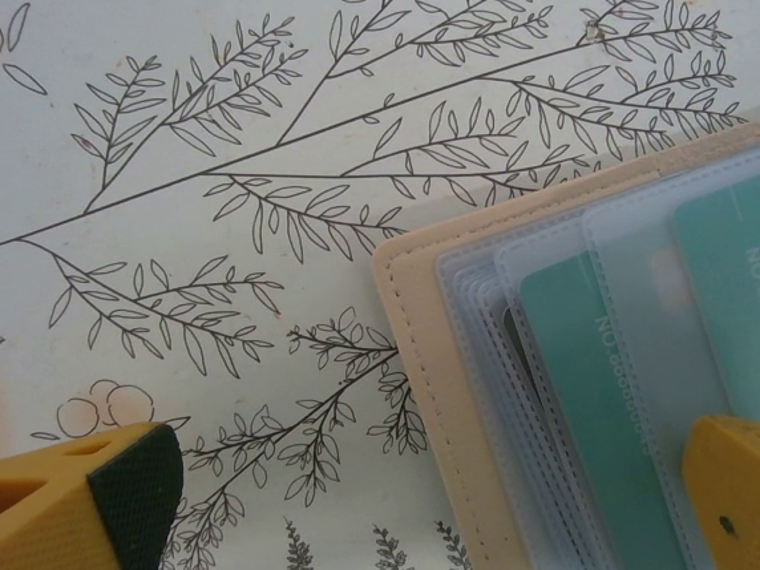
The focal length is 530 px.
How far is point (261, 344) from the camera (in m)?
0.104
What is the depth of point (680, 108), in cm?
10.5
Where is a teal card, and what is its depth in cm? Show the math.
Position in the image: (560, 296)
Endpoints: (571, 430), (635, 410)
Span in pixels = √((635 - 571)² + (430 - 410)²) = 67 px
Actual span ≈ 1.2 cm
Depth = focal length · actual span / span in pixels = 530 · 1.2 / 67 = 9.5 cm
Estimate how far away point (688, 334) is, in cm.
9.5
